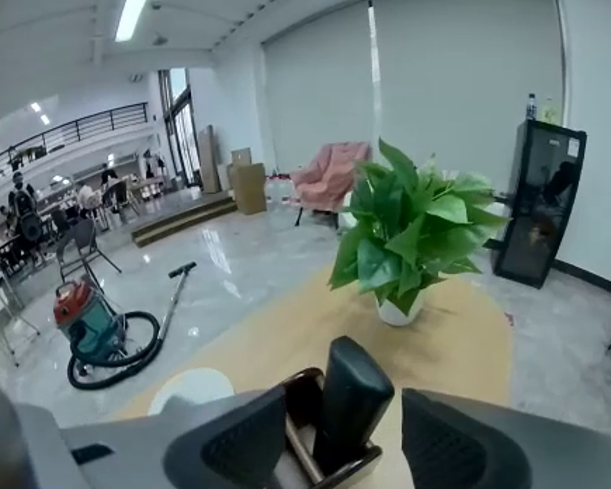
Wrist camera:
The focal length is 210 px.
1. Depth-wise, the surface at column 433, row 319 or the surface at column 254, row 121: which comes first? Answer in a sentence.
Of the surface at column 433, row 319 and the surface at column 254, row 121, the lower depth value goes to the surface at column 433, row 319.
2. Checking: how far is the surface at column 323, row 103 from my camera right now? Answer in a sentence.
Along the camera's viewing axis, the surface at column 323, row 103 is 8.0 ft out.
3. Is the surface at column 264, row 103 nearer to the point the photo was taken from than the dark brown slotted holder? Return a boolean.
false
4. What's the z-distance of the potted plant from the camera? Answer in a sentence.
The depth of the potted plant is 0.6 ft.
